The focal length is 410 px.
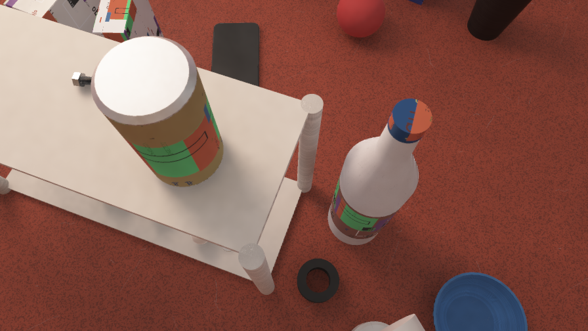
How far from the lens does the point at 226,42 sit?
0.693 meters

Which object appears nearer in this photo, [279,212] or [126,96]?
[126,96]

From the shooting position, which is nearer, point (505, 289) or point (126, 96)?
point (126, 96)

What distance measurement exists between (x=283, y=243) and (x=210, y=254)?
100 millimetres

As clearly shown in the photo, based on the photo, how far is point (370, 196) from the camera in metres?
0.396

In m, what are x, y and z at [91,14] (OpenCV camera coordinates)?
(-0.285, -0.212, 0.581)

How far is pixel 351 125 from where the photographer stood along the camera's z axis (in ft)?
2.119

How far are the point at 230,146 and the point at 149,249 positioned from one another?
278 millimetres

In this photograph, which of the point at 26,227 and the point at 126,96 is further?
the point at 26,227

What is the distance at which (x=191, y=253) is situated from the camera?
56.1cm

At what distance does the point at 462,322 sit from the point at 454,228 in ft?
0.410

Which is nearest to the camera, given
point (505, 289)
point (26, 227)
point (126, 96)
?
point (126, 96)

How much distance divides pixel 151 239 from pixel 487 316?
1.504 feet

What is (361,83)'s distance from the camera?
0.675 m

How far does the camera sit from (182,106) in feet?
0.829

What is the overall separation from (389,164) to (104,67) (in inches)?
9.22

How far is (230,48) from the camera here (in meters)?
0.689

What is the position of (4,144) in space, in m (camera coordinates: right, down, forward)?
(-0.260, -0.019, 0.371)

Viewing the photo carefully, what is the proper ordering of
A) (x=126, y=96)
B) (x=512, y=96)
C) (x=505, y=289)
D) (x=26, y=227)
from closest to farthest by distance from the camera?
(x=126, y=96), (x=505, y=289), (x=26, y=227), (x=512, y=96)

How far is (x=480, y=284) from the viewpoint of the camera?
1.773 ft

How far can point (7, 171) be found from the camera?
2.007 feet

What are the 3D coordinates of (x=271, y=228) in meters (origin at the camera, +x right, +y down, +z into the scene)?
(-0.031, 0.088, 0.575)

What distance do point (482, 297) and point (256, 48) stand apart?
1.655ft
